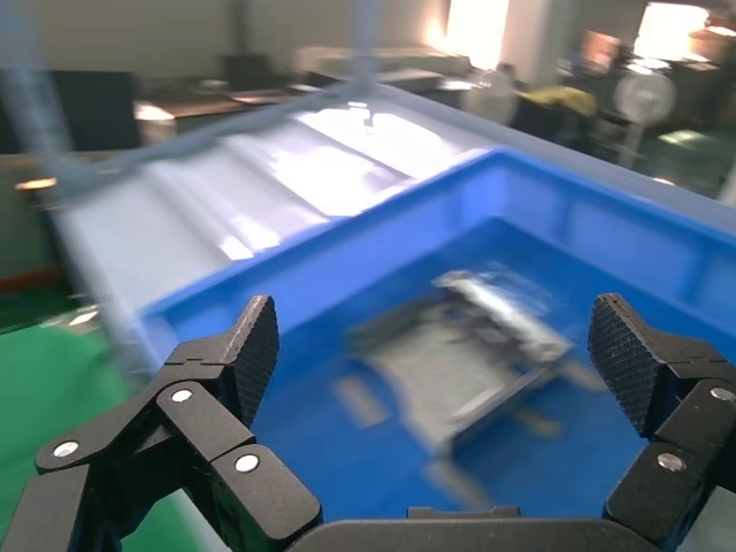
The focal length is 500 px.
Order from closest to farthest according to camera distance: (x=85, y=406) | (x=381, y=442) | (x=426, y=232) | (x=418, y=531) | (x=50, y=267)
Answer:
(x=418, y=531), (x=381, y=442), (x=426, y=232), (x=85, y=406), (x=50, y=267)

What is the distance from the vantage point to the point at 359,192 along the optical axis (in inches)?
21.55

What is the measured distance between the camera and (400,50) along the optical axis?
288.3cm

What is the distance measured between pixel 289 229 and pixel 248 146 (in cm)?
20.9

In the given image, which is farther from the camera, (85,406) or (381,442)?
(85,406)

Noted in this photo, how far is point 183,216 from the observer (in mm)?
549

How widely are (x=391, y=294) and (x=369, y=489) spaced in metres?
0.17

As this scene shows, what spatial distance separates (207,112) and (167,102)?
0.19 m

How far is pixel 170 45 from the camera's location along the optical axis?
2327mm

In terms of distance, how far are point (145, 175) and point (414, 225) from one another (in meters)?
0.37

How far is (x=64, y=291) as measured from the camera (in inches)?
83.05

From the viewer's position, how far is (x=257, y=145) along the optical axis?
2.179ft

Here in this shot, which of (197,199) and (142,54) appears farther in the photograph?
(142,54)

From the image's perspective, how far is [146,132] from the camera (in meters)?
1.95

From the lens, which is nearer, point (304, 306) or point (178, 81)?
point (304, 306)

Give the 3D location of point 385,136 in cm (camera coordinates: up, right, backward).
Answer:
(18.3, 2.5, -66.0)

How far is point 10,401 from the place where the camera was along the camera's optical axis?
68.9 centimetres

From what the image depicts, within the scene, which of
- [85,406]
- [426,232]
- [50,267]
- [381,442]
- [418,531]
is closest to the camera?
[418,531]

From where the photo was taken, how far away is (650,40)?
331.0 cm

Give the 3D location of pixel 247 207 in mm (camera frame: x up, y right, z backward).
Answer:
(73, -127, -550)

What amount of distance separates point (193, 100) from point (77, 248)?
1927mm

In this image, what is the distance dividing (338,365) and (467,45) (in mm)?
3241

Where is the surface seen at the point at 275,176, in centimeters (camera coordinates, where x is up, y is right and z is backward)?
(11.4, -10.5, -58.8)
